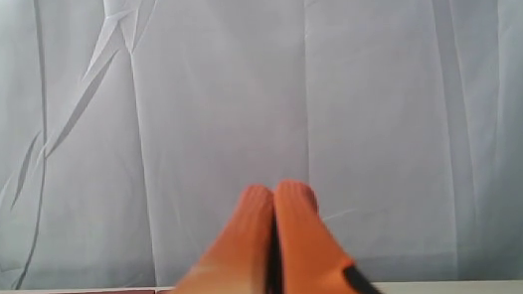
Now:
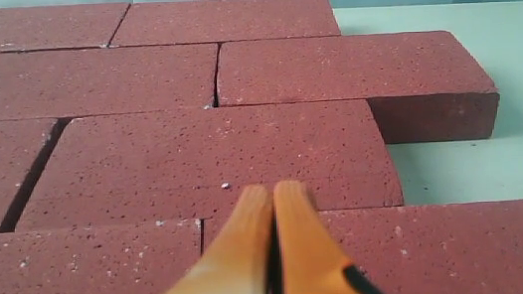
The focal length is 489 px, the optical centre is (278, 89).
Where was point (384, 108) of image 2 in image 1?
out of view
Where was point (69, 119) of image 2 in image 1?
out of view
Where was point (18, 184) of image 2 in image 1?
out of view
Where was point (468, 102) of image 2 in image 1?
out of view
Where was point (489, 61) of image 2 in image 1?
out of view
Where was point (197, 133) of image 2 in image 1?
out of view
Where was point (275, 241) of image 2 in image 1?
on the gripper
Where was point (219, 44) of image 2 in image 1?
out of view
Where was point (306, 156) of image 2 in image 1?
out of view
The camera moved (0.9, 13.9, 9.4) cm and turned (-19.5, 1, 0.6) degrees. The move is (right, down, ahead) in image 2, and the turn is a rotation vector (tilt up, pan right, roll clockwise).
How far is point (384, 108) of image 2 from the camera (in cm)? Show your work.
Match in image 1: out of view, so can't triangulate
Estimated depth ~ 40.8 cm
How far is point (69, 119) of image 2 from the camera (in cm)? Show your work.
Match in image 1: out of view, so can't triangulate
Estimated depth ~ 39.1 cm
